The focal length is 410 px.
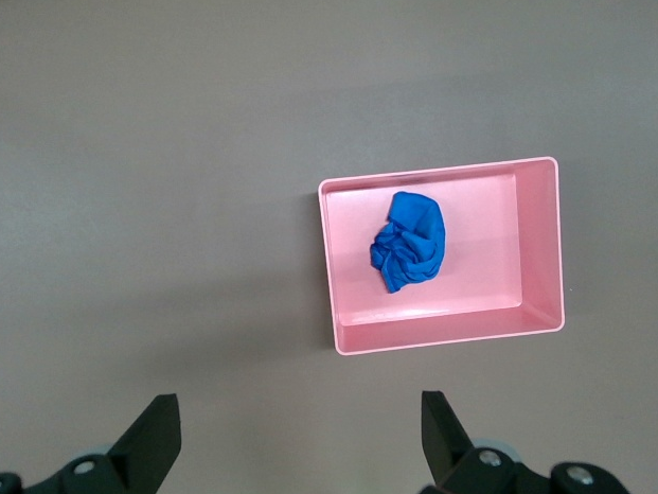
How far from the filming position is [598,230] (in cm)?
64.5

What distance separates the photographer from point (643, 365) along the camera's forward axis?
2.206 feet

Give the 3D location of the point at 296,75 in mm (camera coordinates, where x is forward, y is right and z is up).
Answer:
(612, -49, 255)

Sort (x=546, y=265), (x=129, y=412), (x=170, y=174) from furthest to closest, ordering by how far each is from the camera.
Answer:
(x=129, y=412) > (x=170, y=174) > (x=546, y=265)

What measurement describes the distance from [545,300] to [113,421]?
707 mm

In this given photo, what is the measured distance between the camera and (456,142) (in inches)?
24.66

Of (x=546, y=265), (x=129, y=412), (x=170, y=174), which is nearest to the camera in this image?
(x=546, y=265)

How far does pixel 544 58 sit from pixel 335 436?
678mm

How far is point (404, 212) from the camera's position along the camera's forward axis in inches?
24.36

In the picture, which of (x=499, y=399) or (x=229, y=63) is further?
(x=499, y=399)

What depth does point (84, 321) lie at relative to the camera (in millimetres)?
649

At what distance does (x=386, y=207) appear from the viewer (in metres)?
0.634

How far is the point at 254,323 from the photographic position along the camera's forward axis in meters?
0.654

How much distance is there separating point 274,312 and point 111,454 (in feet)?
1.767

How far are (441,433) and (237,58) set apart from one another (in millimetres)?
614

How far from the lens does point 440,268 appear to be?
647 millimetres

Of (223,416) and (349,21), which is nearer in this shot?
(349,21)

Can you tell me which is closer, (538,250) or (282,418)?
(538,250)

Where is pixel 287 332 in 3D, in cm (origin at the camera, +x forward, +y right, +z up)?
(65.6, -6.6, -13.7)

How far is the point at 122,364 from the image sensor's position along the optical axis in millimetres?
657

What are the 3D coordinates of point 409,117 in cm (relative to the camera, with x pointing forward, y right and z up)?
(62.1, 12.2, 19.6)

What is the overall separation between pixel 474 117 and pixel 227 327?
0.503m

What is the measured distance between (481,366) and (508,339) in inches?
2.40
